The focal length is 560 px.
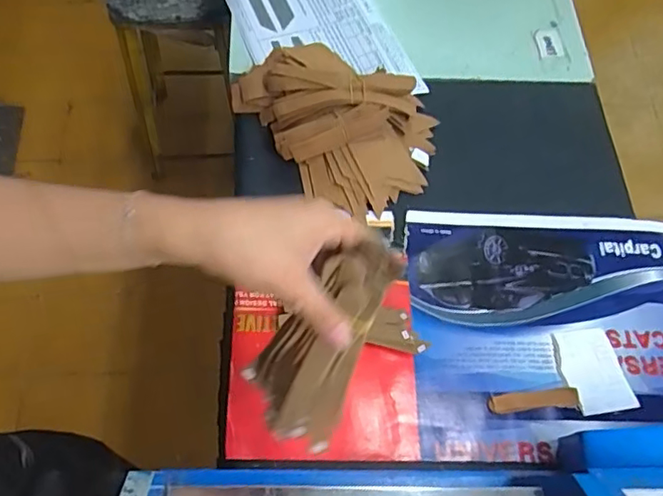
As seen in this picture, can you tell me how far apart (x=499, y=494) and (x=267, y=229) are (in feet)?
1.112

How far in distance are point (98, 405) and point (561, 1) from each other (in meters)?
1.284

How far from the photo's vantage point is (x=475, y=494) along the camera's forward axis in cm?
49.4

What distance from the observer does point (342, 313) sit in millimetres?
349

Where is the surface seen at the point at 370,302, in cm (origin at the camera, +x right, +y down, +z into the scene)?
(2.4, 3.3, 34.1)

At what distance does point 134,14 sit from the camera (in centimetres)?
105.6

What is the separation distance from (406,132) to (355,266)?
0.426 metres

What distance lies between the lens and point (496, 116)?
2.692ft

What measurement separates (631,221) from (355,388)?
0.413 m

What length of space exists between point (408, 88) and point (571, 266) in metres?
0.295

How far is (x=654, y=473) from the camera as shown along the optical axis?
1.524 feet

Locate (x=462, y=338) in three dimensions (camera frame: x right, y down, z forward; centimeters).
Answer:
(14.9, 10.3, 64.7)

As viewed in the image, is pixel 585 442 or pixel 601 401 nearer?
pixel 585 442

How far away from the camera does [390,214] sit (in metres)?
0.699

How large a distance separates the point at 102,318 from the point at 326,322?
1197 mm

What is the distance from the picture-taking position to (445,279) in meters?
0.673

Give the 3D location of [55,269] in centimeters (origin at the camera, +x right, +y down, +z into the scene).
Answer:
(-17.6, 1.3, 35.4)

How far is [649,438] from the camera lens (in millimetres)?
503

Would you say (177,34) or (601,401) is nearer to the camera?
(601,401)

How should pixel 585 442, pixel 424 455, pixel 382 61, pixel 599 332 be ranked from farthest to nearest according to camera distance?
1. pixel 382 61
2. pixel 599 332
3. pixel 424 455
4. pixel 585 442

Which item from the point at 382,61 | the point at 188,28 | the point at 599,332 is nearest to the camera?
the point at 599,332

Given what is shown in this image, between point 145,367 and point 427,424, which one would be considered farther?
point 145,367

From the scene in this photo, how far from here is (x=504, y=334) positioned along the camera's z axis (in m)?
0.650
